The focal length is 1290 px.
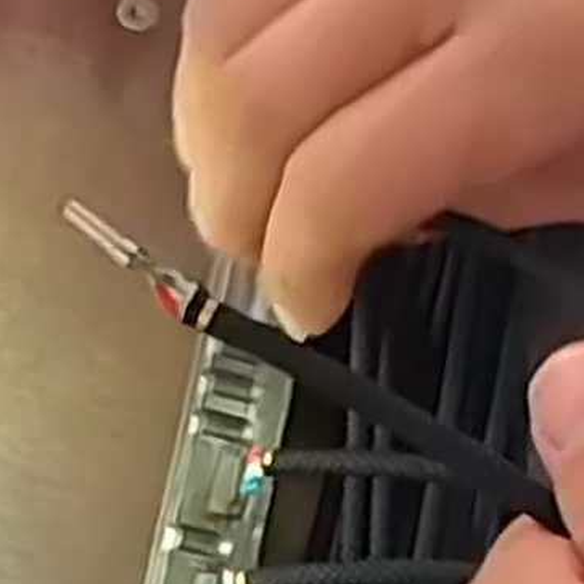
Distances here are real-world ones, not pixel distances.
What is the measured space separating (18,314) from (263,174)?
7.9 cm

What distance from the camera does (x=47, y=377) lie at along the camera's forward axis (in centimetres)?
25.6

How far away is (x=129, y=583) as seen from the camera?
24.1 cm

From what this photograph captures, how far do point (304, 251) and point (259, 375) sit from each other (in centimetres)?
4.4

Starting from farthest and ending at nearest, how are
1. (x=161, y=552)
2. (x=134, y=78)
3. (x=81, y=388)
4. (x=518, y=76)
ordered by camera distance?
(x=134, y=78)
(x=81, y=388)
(x=161, y=552)
(x=518, y=76)

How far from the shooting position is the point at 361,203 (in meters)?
0.198

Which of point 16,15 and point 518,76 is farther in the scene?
point 16,15

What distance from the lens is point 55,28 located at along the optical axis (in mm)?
291

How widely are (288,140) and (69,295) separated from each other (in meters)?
0.080

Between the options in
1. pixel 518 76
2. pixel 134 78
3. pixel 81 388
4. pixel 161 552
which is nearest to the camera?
pixel 518 76

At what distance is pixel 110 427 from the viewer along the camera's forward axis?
252 millimetres

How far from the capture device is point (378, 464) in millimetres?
202

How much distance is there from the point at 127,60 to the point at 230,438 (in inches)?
3.81

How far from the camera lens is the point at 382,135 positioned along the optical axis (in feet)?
0.639

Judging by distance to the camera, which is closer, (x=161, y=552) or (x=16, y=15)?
(x=161, y=552)

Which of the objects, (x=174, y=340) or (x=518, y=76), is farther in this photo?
(x=174, y=340)

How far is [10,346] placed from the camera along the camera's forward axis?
257 millimetres

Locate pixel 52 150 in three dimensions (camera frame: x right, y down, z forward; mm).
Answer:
(-51, -30, 276)

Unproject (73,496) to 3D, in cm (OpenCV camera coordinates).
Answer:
(-4.2, 3.9, 24.7)

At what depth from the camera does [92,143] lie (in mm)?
277

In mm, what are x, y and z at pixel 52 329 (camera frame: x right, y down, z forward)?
(-48, 7, 259)

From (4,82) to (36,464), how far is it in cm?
8.6
